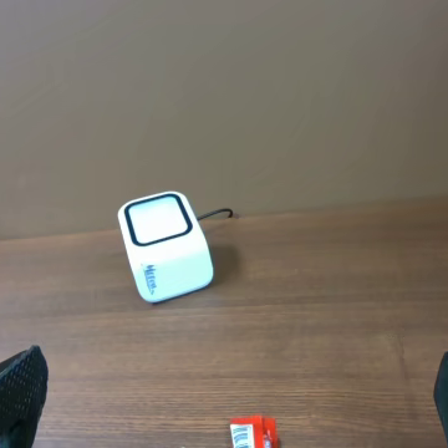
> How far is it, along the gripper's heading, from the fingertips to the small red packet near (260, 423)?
roughly 5.2 in
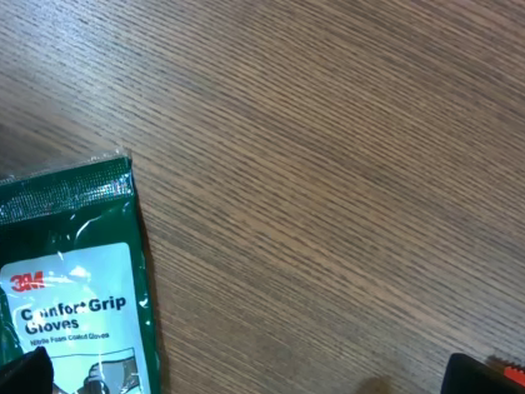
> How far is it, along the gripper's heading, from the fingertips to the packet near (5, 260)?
roughly 3.5 in
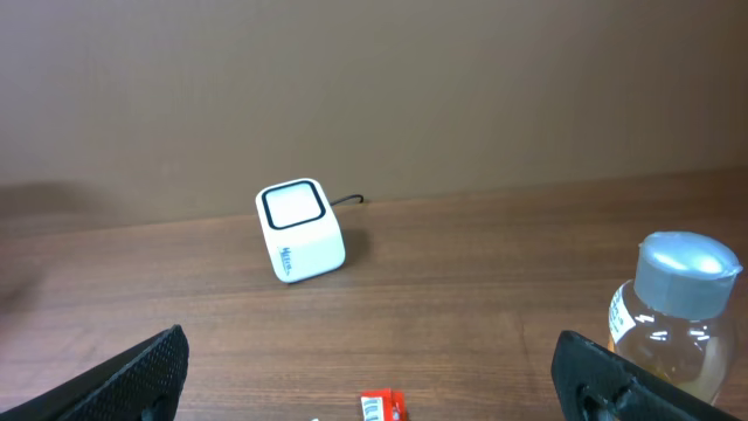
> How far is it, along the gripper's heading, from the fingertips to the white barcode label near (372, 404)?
roughly 5.0 in
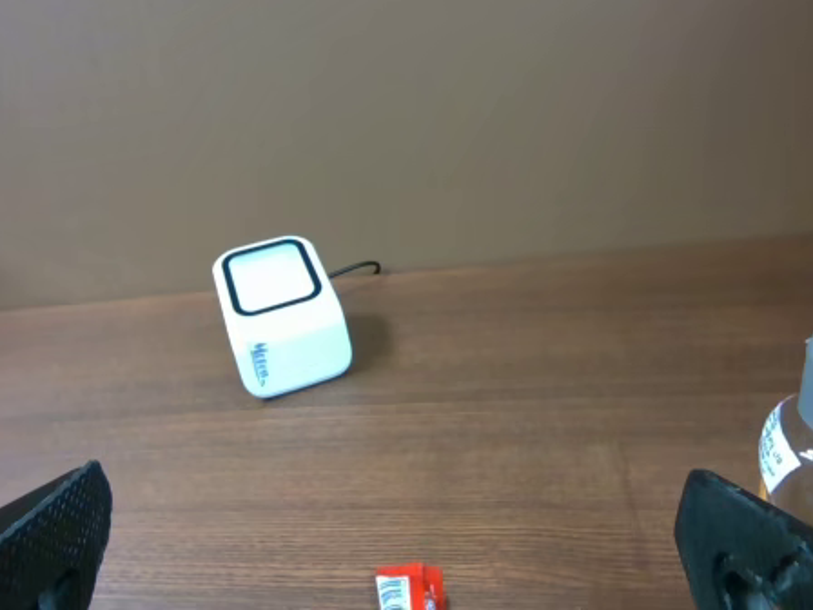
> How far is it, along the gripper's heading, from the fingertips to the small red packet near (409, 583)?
roughly 5.0 in
